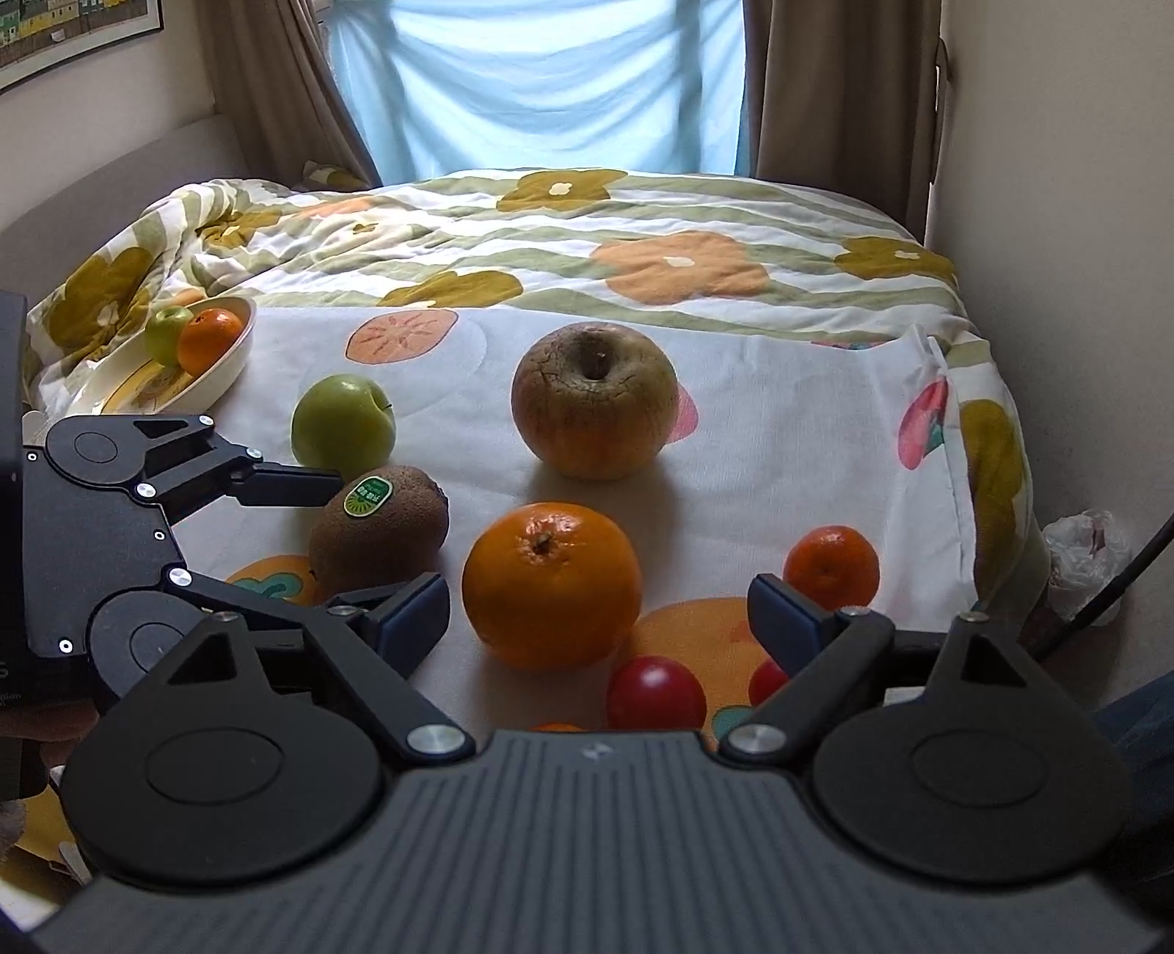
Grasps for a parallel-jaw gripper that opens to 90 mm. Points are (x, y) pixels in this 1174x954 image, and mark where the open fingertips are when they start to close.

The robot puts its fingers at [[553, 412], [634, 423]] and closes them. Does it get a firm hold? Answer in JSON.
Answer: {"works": false, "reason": "too_narrow"}

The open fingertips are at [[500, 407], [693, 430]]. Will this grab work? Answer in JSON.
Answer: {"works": true}

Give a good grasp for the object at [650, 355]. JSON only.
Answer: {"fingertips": [[495, 418], [696, 404]]}

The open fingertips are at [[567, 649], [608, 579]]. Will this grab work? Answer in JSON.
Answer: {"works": false, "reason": "too_narrow"}

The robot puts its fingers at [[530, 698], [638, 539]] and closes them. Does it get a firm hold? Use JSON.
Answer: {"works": true}

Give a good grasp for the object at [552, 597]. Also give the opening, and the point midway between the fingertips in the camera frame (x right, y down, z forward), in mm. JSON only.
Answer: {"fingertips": [[447, 577], [677, 615]], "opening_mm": 86, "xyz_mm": [-13, 52, 189]}

